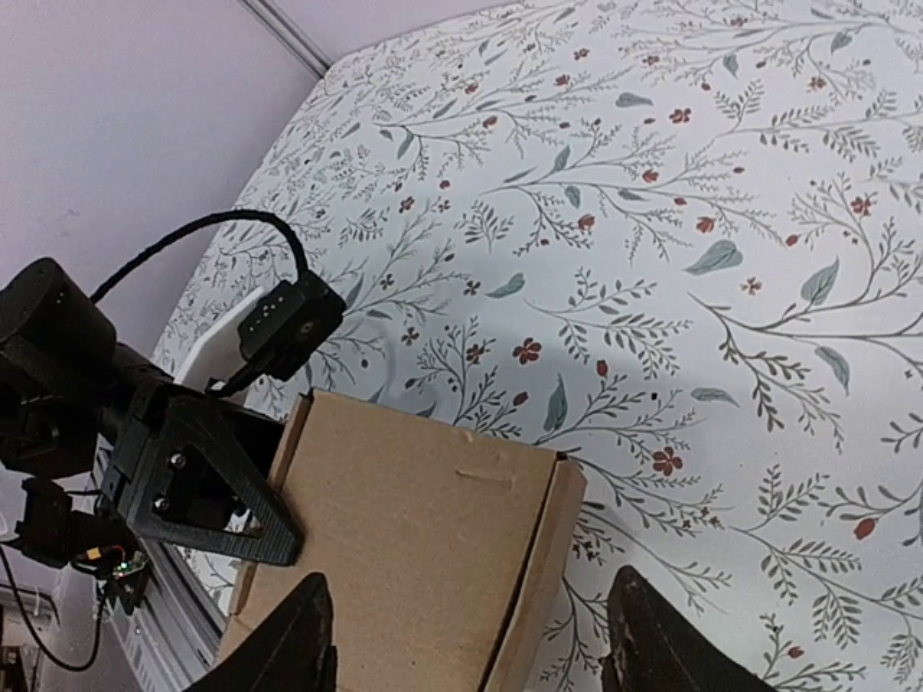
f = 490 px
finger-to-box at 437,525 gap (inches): 2.5
